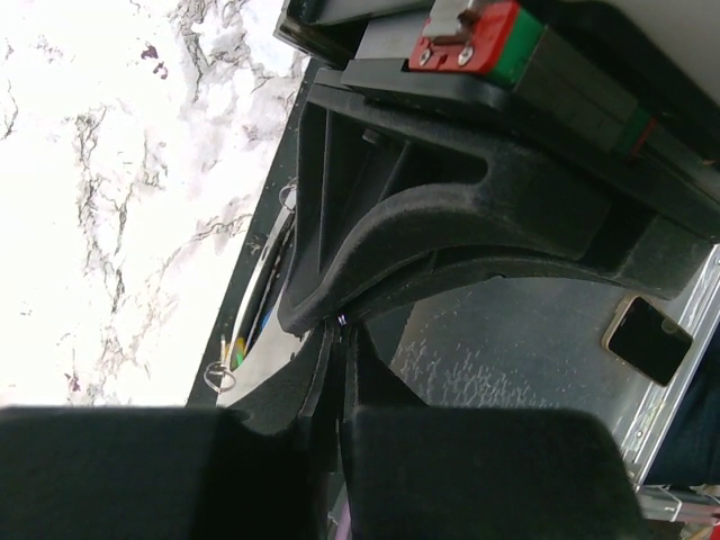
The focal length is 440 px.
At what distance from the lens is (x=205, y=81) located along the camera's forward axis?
0.285 meters

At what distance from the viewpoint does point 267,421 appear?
0.068 metres

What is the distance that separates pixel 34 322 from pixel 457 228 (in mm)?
308

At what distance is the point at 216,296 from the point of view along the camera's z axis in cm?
32.2

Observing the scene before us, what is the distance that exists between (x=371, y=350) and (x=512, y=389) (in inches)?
15.61

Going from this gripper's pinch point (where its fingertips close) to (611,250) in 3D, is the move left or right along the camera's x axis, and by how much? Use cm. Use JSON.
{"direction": "right", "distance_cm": 4.8}

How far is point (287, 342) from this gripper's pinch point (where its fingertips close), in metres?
0.214

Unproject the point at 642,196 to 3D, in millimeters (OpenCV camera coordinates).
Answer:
(43, -12, 67)

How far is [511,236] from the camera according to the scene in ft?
0.220

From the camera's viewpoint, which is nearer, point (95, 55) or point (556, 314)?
point (95, 55)

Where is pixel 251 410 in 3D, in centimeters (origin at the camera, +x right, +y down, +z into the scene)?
(-1.9, 2.3, 7.5)

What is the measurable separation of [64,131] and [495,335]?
384 mm

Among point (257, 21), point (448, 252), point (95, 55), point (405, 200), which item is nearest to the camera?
point (405, 200)

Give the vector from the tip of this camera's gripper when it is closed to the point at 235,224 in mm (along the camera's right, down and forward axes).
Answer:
(-85, -55, 166)

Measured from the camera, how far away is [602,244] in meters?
0.074

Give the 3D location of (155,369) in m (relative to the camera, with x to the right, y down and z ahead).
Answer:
(-0.150, 0.068, 0.317)

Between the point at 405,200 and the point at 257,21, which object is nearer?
the point at 405,200

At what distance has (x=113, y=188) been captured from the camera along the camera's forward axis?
0.279 metres

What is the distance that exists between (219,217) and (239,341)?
9.5cm

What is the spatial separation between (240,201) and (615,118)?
28.2 cm

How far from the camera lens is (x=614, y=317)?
0.499 metres

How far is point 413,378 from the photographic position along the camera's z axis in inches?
16.03

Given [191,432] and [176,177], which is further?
[176,177]

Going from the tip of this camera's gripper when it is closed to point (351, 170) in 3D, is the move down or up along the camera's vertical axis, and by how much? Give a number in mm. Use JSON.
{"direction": "up", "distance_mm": 49}

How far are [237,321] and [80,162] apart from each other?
146 mm

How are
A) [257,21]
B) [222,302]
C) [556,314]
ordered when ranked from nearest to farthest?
[257,21]
[222,302]
[556,314]

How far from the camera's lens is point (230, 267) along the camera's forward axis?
0.321m
